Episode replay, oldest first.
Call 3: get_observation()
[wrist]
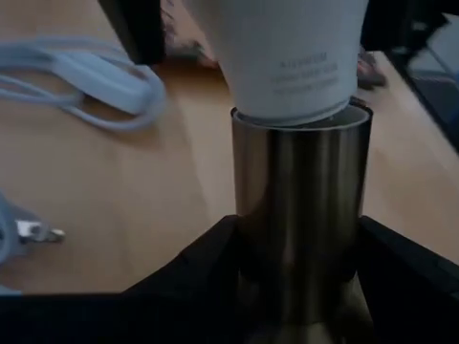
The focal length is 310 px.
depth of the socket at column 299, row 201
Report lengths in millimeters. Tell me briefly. Along the camera's viewing axis, the socket at column 299, row 201 is 76 millimetres out.
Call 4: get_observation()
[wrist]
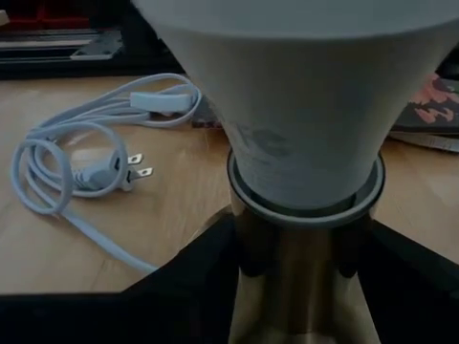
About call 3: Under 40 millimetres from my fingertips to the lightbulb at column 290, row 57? no
